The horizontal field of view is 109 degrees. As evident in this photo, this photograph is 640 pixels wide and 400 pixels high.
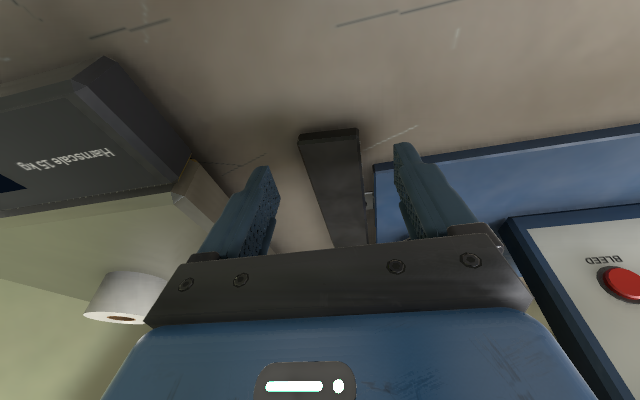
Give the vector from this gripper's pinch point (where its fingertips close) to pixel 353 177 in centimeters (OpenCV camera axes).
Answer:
(1.9, 0.0, 3.1)

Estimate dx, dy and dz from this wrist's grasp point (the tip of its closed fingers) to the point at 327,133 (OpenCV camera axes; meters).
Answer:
(-0.003, -0.029, 0.008)

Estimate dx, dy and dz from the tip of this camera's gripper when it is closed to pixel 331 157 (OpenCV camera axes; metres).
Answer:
(0.001, -0.014, 0.016)

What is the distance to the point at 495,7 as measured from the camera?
11.2cm

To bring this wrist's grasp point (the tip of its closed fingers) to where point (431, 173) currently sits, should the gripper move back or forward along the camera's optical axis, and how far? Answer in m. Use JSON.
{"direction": "back", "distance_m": 0.048}

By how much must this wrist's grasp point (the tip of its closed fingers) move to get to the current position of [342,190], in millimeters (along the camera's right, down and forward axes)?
(11, 9, 45)

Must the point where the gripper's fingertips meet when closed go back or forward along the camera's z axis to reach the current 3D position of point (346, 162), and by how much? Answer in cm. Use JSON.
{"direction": "forward", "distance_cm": 1.9}

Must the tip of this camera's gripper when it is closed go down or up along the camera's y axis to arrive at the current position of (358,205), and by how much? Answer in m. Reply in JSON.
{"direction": "down", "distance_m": 0.023}

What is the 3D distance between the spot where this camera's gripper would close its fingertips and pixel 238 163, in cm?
8.7

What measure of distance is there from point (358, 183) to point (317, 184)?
34mm

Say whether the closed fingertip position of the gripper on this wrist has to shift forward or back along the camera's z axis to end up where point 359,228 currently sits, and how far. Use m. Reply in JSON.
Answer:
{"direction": "forward", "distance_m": 0.094}

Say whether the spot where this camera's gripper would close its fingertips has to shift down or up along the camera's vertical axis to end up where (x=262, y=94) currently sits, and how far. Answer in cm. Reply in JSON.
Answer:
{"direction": "up", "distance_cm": 4.9}

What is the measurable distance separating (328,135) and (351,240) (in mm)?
148

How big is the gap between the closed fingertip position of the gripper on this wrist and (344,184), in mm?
41

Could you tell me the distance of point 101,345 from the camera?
1.556ft

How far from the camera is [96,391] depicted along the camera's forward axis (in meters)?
0.456

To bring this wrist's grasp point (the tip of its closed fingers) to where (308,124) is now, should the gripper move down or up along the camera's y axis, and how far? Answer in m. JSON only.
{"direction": "up", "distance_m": 0.036}

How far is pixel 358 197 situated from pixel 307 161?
0.193 feet

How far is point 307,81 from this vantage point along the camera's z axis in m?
0.140

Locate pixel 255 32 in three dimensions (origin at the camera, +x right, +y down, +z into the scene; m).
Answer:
(-0.033, -0.087, 0.120)
